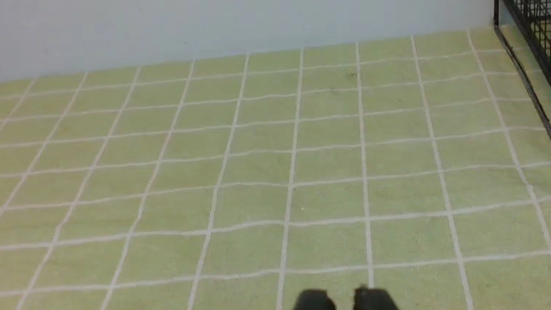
If you measured from the camera, would the surface at (6,126) or the surface at (382,160) be closer?
the surface at (382,160)
Can you tell how much farther the camera is from the surface at (395,127) than from the surface at (75,300)?
100 millimetres
distance from camera to the surface at (94,134)?
495 millimetres
How far is the surface at (299,191) from me, looking through this camera?
405 millimetres
The surface at (6,126) is how far from the surface at (395,127)?
297 millimetres
Not the pixel distance, the real one: how far is the surface at (382,160) from the surface at (94,134)?
216 millimetres
